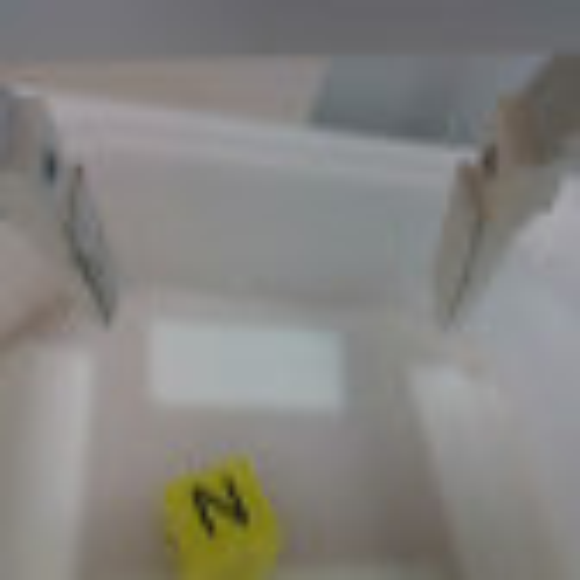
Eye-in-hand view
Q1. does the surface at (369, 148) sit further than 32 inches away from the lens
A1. No.

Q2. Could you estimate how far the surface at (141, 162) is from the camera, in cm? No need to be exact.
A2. Approx. 30 centimetres.

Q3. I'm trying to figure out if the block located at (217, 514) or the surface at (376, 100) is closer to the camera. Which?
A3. The block located at (217, 514).

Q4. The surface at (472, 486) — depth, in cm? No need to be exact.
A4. Approx. 33 centimetres.

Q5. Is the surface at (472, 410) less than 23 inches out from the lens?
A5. Yes.

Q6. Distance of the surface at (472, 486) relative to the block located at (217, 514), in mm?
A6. Approx. 132 millimetres.

